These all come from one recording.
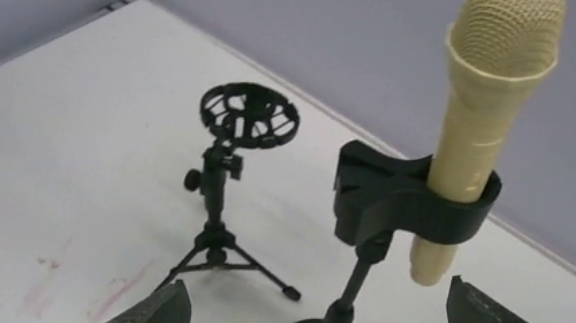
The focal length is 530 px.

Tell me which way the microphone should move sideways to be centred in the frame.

left

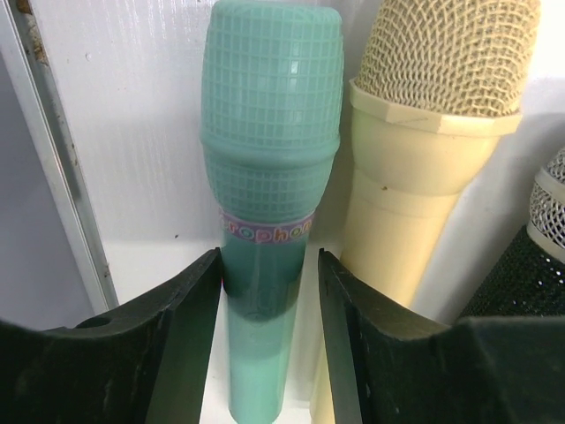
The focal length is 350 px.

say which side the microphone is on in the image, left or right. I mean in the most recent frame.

right

